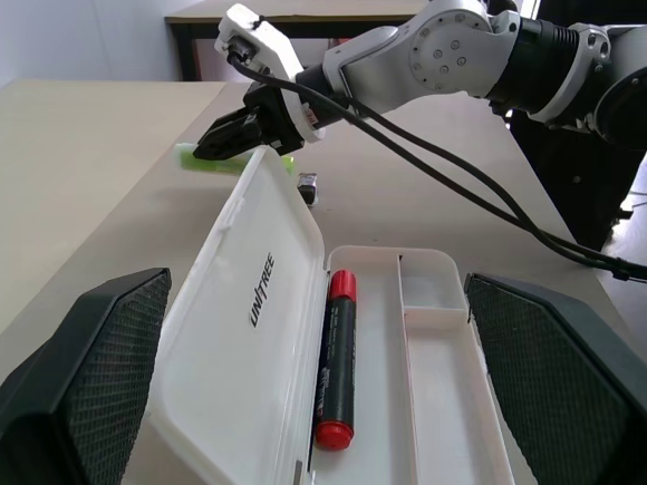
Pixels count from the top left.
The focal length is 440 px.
4.4 centimetres wide hole, the marker at (332, 396) pass or not
Answer yes or no. Yes
I want to know how far the case at (425, 459) is from the camera. Round it. Spell it out. Nineteen centimetres
